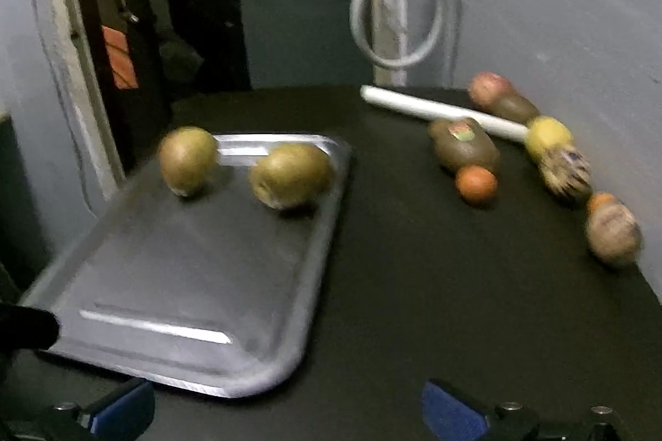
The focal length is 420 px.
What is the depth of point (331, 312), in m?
0.260
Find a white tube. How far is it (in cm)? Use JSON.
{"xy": [383, 98], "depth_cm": 48.9}
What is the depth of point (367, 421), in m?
0.202
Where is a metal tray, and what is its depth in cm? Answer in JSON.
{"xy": [198, 293], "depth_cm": 28.0}
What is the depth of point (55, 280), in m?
0.286
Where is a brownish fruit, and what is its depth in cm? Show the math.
Pixel: (186, 156)
Endpoints: (158, 161), (217, 161)
Size in the image = 217 - 158 = 59 px
True size ≈ 5.4 cm
Distance from the camera = focal length * true size / size in the image = 420 * 5.4 / 59 = 38.4 cm
